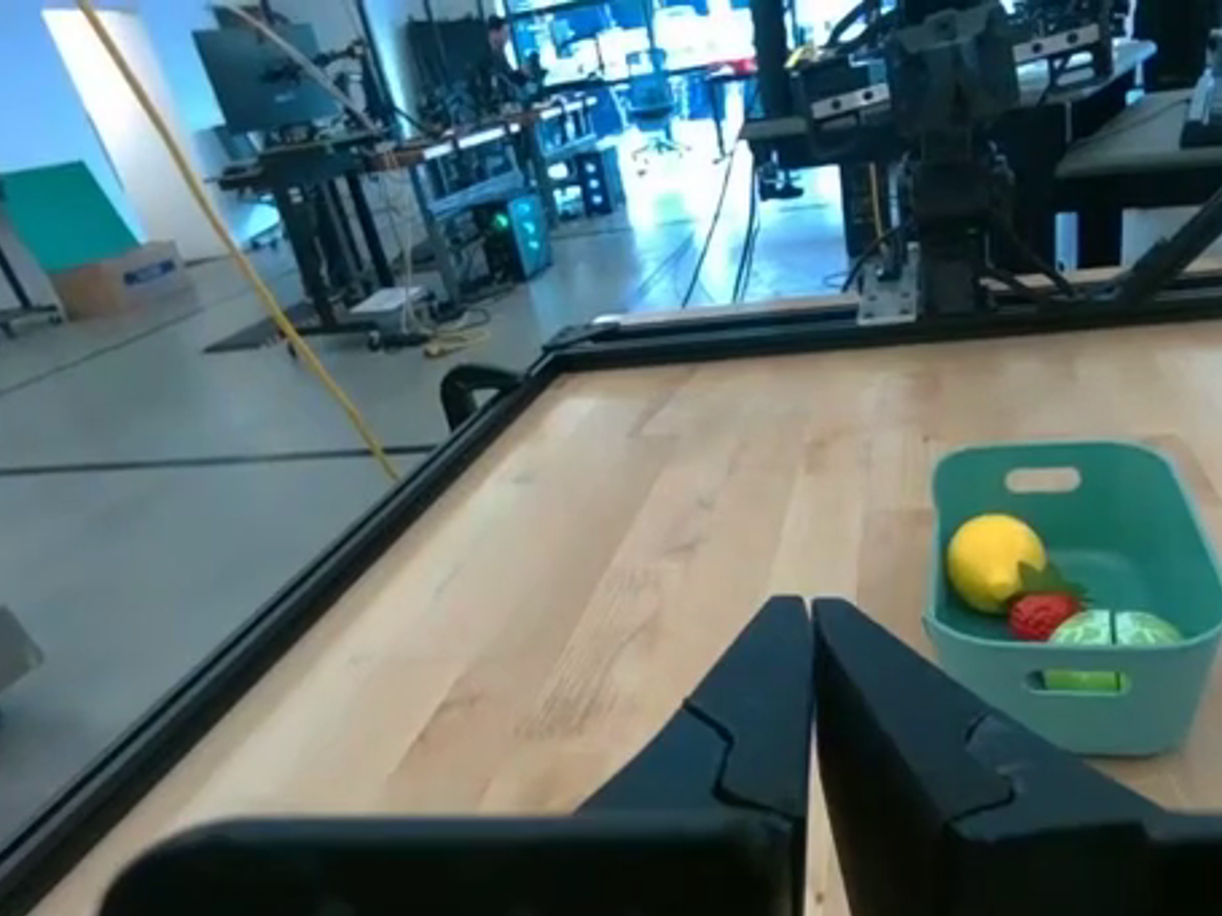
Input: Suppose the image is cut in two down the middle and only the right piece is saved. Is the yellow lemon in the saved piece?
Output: Yes
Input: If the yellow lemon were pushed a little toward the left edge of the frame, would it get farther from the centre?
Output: No
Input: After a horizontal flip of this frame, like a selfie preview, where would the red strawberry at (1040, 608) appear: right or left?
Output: Left
